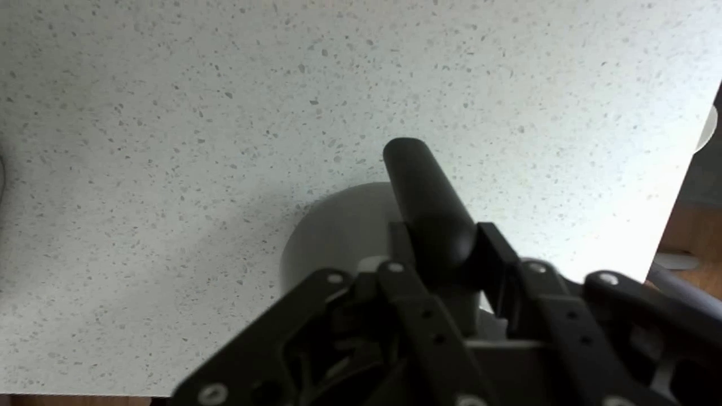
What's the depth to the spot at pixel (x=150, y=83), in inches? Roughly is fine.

Around 11 in.

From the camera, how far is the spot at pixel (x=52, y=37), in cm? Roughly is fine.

Around 26 cm.

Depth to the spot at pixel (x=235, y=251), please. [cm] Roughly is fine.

It's 32 cm away.

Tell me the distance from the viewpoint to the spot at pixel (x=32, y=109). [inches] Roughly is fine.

Maybe 11 in.

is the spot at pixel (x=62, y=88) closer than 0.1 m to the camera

No

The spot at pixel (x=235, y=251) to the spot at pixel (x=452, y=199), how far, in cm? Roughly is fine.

Just about 20 cm.

